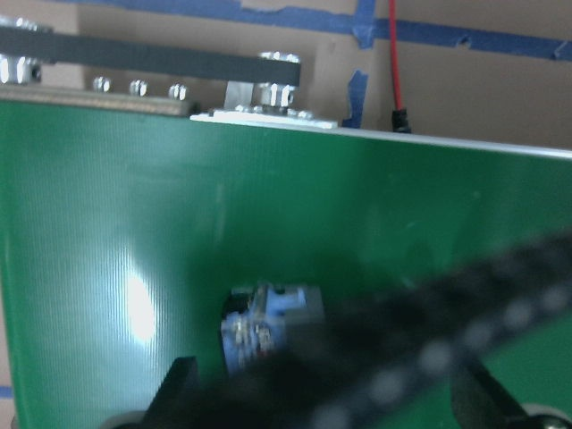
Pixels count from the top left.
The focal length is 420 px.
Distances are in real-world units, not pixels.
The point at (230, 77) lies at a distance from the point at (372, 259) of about 103 mm.
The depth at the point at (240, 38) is 214 mm.
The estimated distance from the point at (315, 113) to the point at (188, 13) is 81 mm.
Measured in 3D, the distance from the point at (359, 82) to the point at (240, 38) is 66 mm.
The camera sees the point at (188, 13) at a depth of 209 mm.
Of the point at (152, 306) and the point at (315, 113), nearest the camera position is the point at (152, 306).
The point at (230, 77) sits 190 mm from the camera.
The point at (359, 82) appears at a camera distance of 223 mm.
